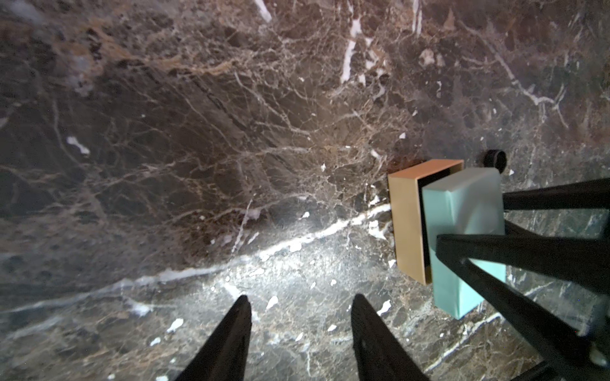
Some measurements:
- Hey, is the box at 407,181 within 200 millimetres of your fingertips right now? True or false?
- True.
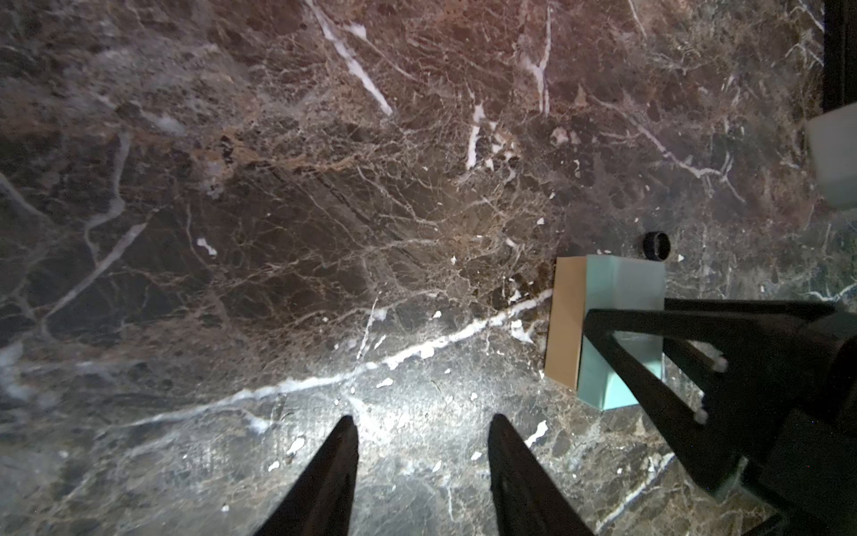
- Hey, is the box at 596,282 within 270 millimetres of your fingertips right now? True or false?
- True.
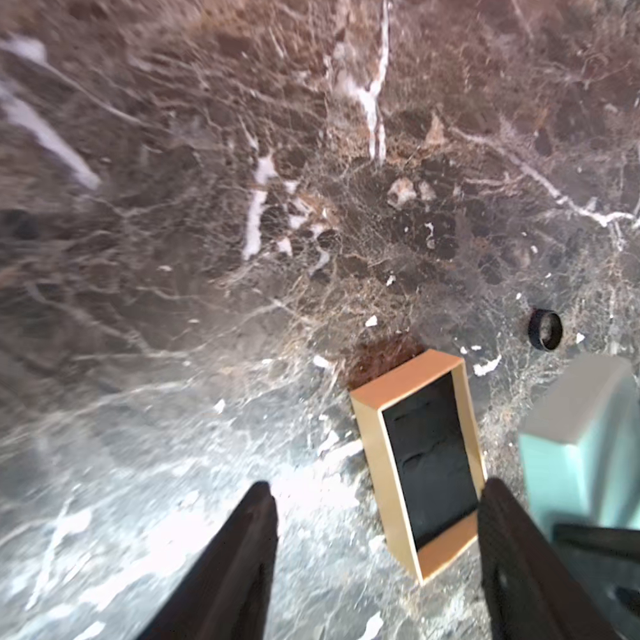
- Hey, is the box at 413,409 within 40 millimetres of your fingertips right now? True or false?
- False.
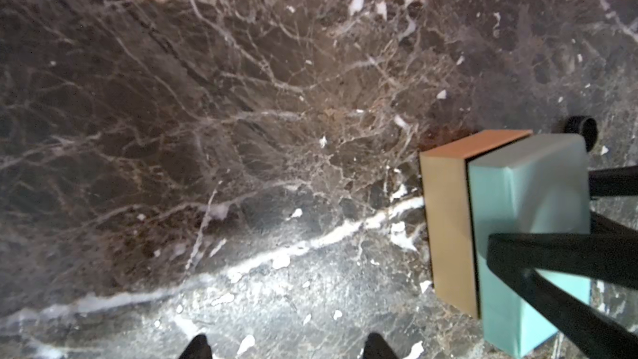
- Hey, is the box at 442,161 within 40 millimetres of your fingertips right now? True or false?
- False.
